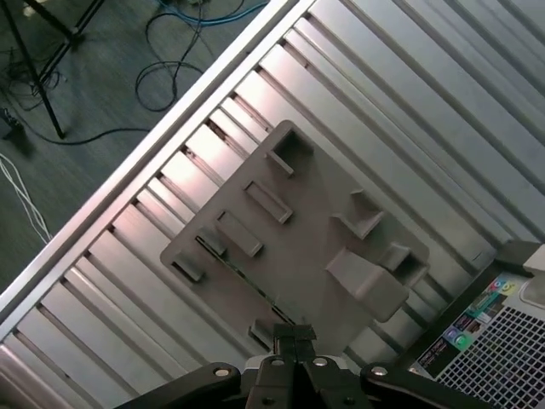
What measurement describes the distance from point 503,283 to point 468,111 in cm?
18.5

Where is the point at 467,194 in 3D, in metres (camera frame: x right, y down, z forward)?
(0.216, -0.016, 0.369)

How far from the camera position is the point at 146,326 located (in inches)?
14.71

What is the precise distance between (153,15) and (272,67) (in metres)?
1.059

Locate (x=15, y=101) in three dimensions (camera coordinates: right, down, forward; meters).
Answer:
(-0.913, -0.385, 1.193)

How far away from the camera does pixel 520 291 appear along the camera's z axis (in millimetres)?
312

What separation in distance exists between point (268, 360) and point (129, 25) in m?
1.374

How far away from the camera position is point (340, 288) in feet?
1.198

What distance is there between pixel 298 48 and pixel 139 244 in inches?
10.94

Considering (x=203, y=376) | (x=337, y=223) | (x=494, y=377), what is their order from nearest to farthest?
(x=203, y=376)
(x=494, y=377)
(x=337, y=223)

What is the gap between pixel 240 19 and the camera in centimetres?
119.3

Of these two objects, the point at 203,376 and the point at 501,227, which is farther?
the point at 501,227

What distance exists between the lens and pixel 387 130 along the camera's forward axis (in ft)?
1.208

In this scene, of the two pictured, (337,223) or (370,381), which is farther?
(337,223)

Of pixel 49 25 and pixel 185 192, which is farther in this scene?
pixel 49 25

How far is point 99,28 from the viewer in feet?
3.886

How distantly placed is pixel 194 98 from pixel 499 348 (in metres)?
0.377

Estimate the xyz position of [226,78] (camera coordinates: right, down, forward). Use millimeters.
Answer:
(-50, -144, 371)

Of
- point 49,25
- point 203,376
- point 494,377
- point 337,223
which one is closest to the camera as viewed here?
point 203,376

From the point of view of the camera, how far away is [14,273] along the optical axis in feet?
3.991

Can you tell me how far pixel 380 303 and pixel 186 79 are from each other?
46.07 inches

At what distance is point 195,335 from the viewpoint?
0.373m

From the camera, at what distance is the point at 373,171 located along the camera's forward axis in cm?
36.8
